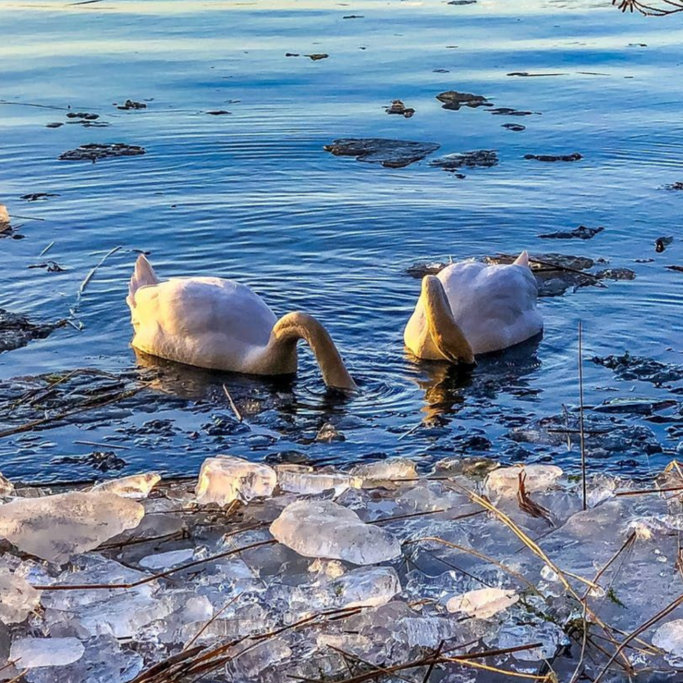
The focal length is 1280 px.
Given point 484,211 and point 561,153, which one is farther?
point 561,153

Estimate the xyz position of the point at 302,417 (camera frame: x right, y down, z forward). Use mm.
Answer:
(-246, 482, 8062)

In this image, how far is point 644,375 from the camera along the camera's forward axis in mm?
8438

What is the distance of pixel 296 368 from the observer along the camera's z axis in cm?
897

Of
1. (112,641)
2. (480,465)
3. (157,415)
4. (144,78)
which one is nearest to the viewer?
(112,641)

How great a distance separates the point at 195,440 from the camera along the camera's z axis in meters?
7.51

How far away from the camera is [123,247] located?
11.7 m

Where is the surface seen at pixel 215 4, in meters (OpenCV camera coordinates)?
(-2.78, -7.45, 28.25)

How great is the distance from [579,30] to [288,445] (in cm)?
1893

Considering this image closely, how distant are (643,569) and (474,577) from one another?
0.62 m

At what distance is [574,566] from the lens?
457 cm

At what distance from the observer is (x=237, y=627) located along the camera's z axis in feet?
13.4

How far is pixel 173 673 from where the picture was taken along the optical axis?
375cm

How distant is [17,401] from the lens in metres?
7.97

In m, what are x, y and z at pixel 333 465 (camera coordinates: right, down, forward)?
(-0.04, 0.69, 7.11)

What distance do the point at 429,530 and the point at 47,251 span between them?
7359 mm

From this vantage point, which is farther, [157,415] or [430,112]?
[430,112]

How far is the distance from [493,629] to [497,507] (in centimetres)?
105

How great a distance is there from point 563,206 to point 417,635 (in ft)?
30.5

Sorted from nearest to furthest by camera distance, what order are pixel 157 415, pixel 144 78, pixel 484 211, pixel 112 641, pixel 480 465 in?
pixel 112 641, pixel 480 465, pixel 157 415, pixel 484 211, pixel 144 78

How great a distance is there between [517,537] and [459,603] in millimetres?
642

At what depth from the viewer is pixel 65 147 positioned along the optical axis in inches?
608

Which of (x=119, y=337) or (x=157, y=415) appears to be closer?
(x=157, y=415)
